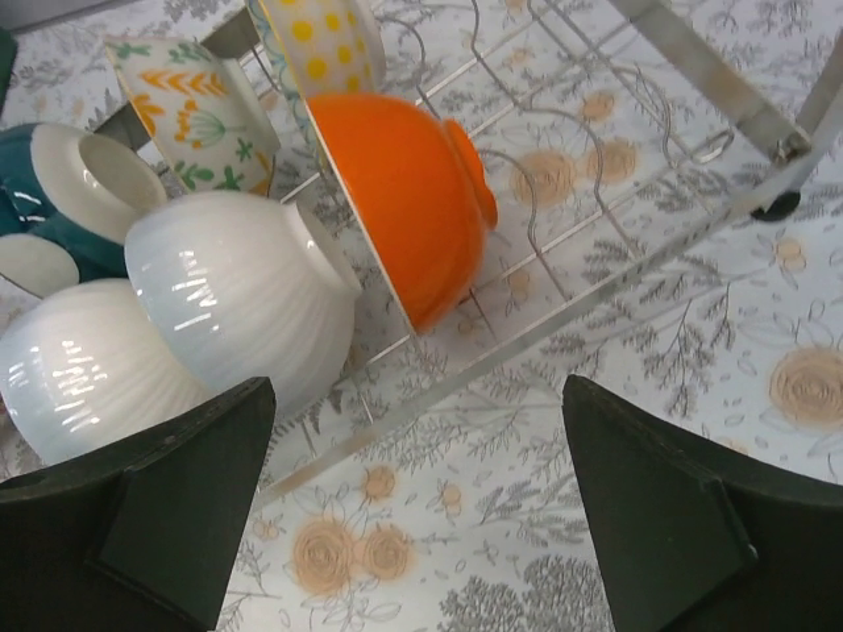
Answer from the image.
The real-world length of the orange bowl at x=408, y=167 comes to approximately 9.1 centimeters.
The actual distance between the orange bowl at x=408, y=167 and the rack at x=607, y=170 is close to 16.0 centimeters.
Of the orange bowl at x=408, y=167 and the rack at x=607, y=170, the shallower in depth is the orange bowl.
